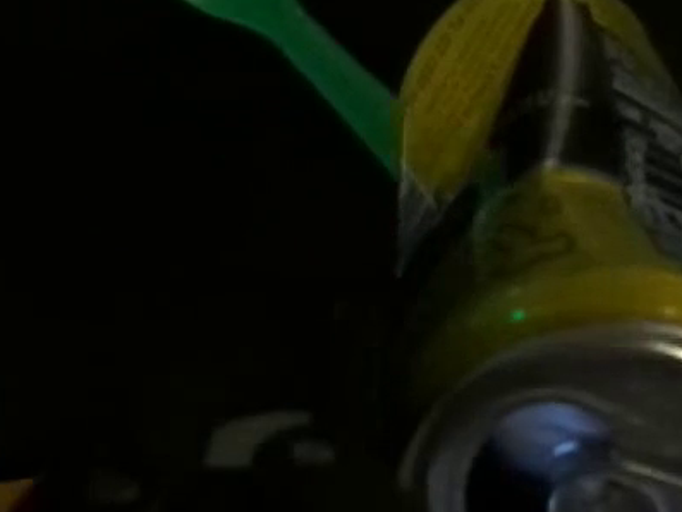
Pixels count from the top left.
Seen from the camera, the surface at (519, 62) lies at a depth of 8.3in.
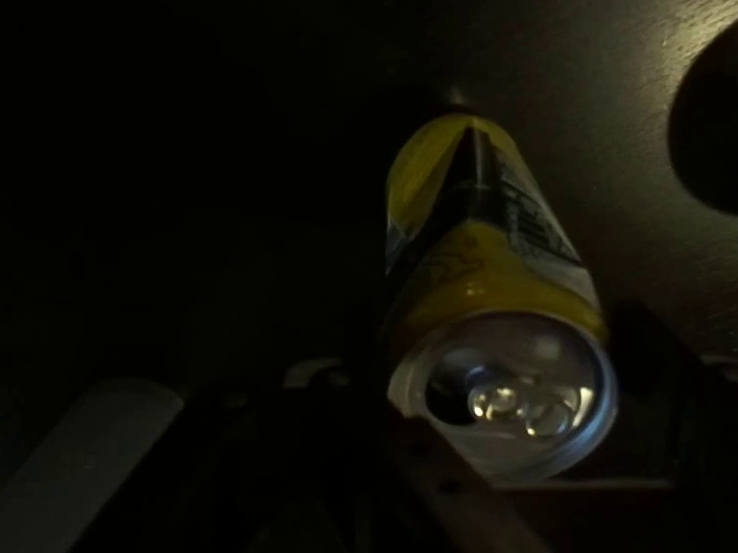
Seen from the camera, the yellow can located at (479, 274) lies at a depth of 6.1in.
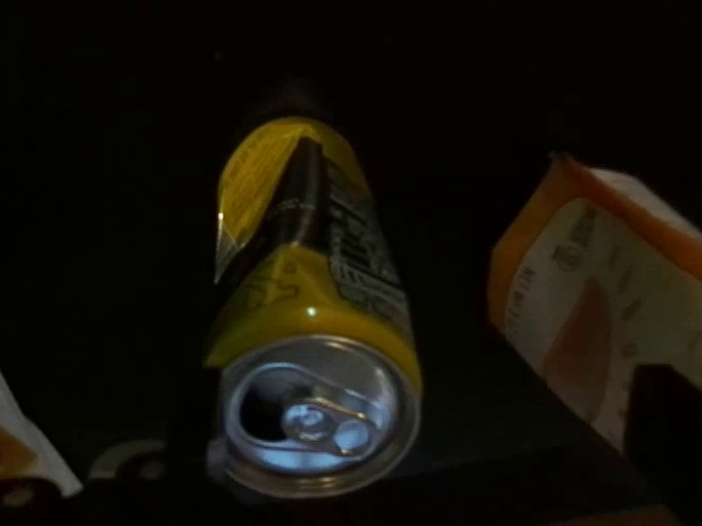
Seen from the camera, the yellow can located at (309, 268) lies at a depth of 6.9in.
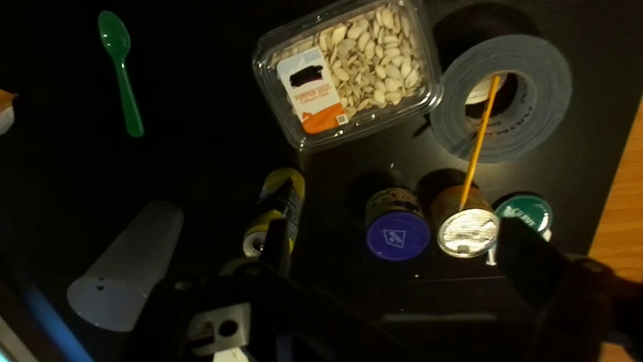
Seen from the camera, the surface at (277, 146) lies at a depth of 20.9in.
